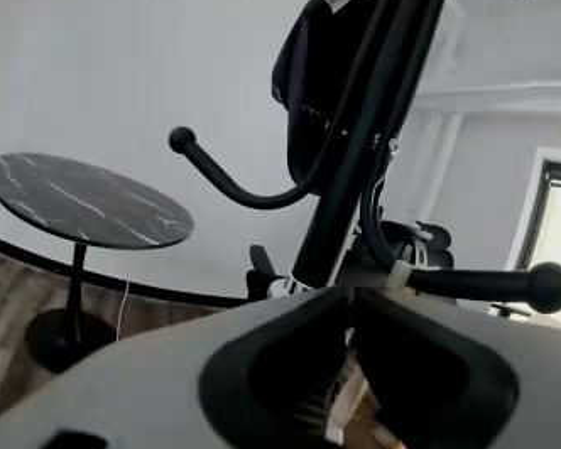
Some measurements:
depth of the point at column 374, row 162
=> 15.2cm
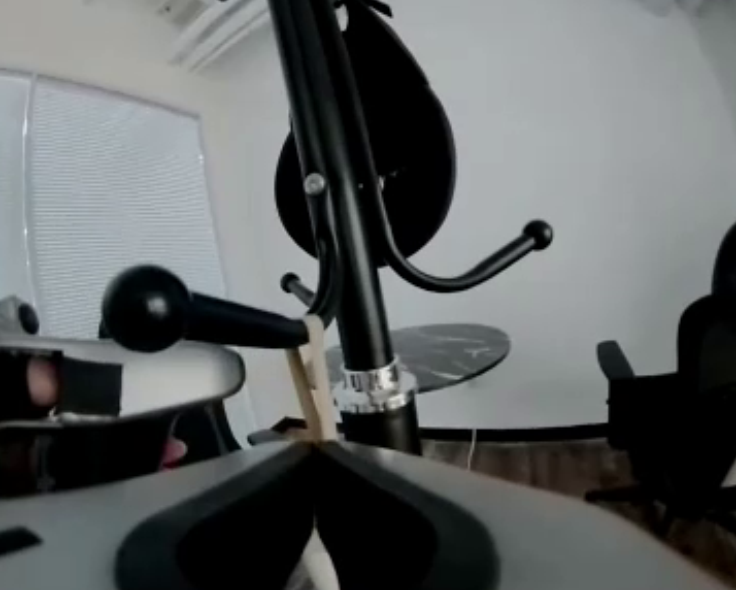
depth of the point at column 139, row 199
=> 135.7cm
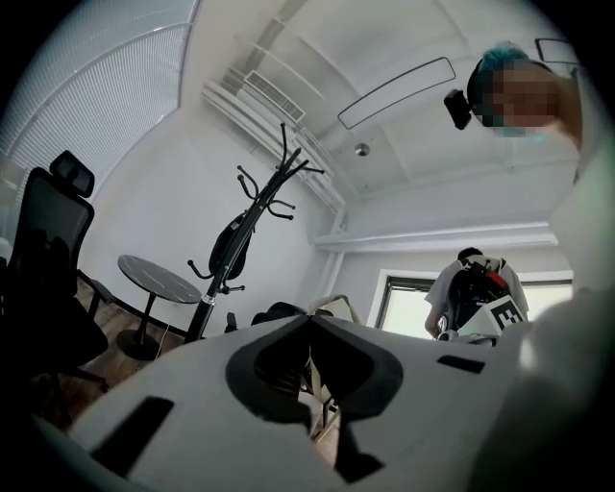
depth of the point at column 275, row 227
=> 211.8cm
